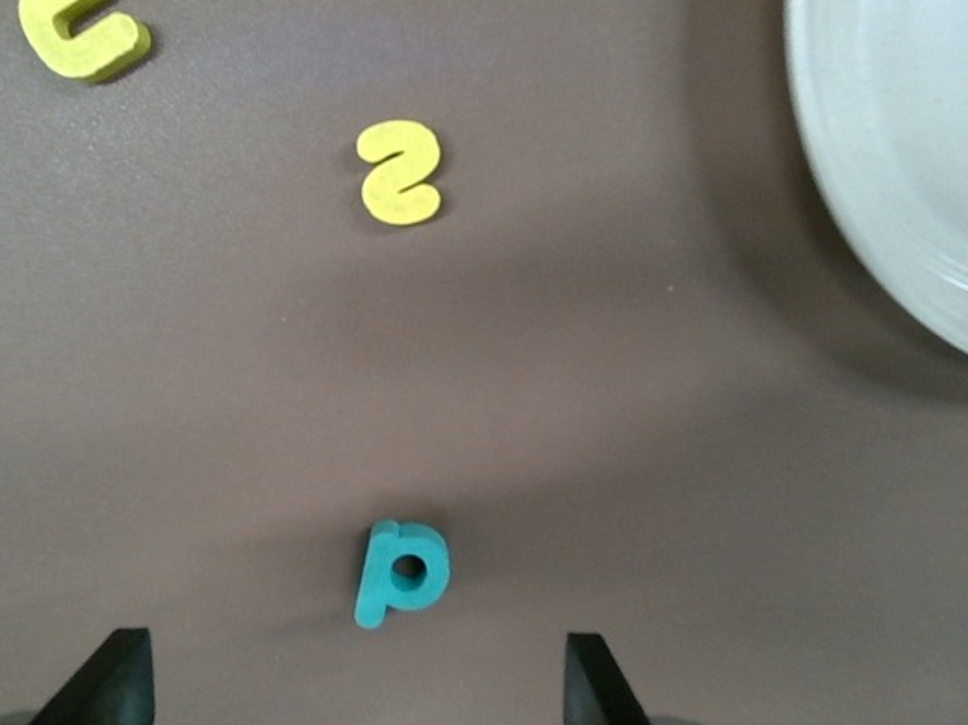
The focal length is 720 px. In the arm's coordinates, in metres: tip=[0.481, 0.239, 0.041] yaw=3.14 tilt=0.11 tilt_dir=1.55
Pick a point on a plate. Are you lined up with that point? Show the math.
Plate: at (892, 21)
Going straight down, the gripper lands at: (373, 570)
Offset right in the image: about 0.129 m
Offset up in the image: about 0.141 m
Image right, in the arm's axes = (cos(yaw), sin(yaw)) = (cos(3.14), sin(3.14)) = (-1.000, 0.002)
Image up, in the arm's axes = (-sin(yaw), cos(yaw)) = (-0.002, -1.000)
Move = offset right * image right + offset up * image up = 0.129 * (-1.000, 0.002) + 0.141 * (-0.002, -1.000) = (-0.129, -0.141) m
Target = tip + move = (0.481, 0.239) + (-0.129, -0.141) = (0.352, 0.098) m
Length of the move = sqrt((-0.129)^2 + (-0.141)^2) = 0.191 m
Lined up (within 0.02 m)? 0.191 >= 0.02, so no
